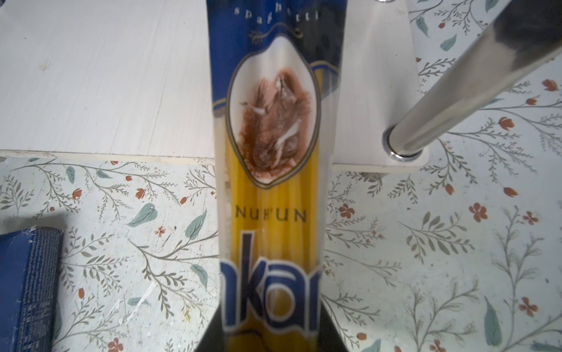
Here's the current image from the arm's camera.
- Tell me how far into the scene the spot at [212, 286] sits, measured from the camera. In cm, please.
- 21.5 cm
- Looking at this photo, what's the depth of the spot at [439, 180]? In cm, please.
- 23.6 cm
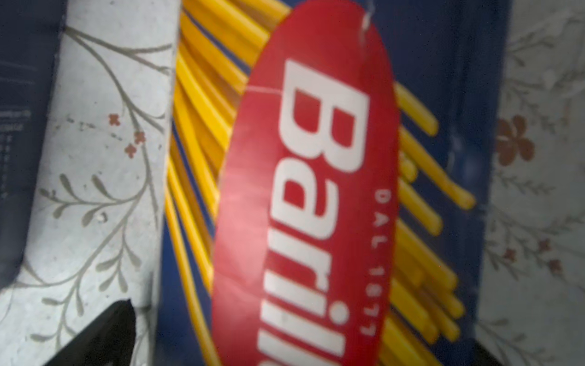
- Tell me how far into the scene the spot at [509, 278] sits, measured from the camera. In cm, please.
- 10.2 cm
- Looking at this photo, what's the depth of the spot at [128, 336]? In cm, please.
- 9.4 cm
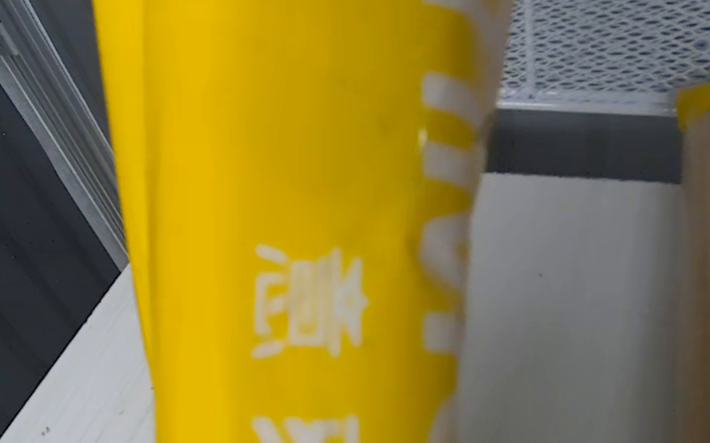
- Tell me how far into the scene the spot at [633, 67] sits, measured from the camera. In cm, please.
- 23.0 cm
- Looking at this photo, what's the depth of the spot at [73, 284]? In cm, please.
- 65.5 cm
